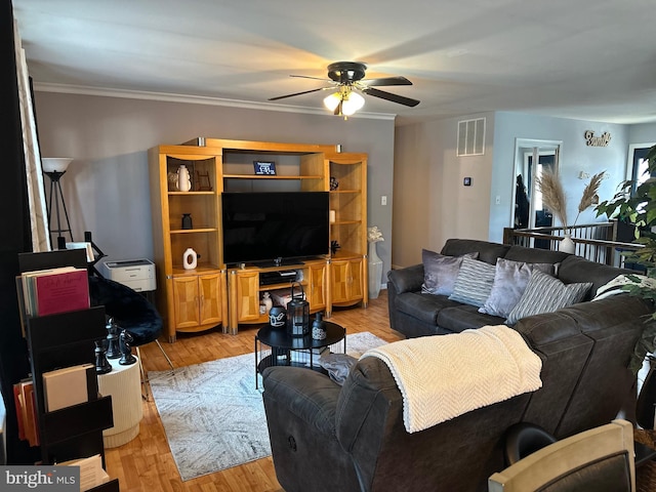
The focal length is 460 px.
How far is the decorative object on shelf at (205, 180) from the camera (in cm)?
466.0
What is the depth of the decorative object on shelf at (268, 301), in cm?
482.8
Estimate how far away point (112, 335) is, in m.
2.861
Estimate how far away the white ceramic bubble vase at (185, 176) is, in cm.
442.2
